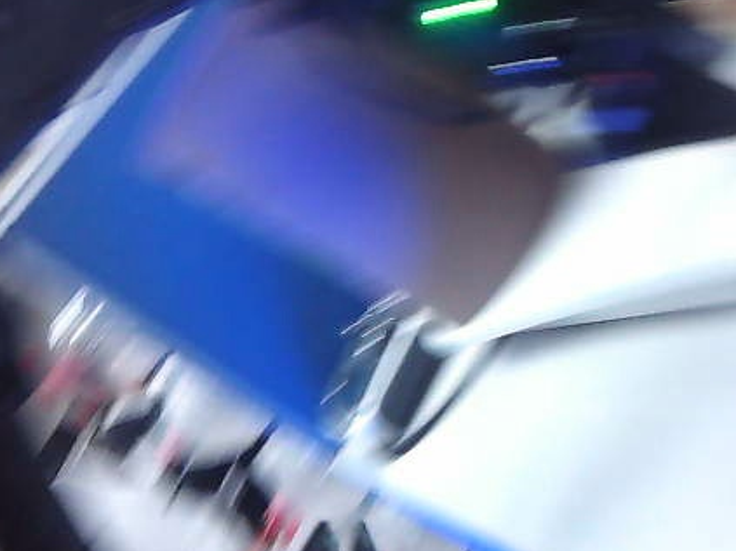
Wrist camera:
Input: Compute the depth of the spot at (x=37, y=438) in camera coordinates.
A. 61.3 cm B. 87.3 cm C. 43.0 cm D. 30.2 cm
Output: C
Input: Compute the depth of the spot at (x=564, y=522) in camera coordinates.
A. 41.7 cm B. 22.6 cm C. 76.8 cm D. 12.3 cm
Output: A
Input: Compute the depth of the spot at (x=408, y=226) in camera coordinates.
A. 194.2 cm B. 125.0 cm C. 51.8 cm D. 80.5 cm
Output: C
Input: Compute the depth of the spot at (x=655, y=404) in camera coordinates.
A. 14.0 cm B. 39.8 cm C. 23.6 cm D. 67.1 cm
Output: B
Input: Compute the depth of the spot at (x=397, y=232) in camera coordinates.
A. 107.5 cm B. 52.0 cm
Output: B
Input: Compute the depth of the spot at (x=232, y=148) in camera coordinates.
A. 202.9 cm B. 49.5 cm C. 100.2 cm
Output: B
